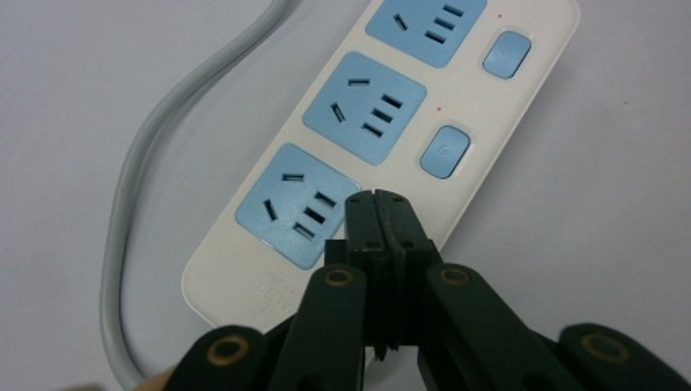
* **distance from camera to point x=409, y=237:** 8 cm
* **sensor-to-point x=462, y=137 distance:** 12 cm
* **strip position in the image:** x=504, y=123
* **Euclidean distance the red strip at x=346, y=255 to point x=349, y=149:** No red strip in this image
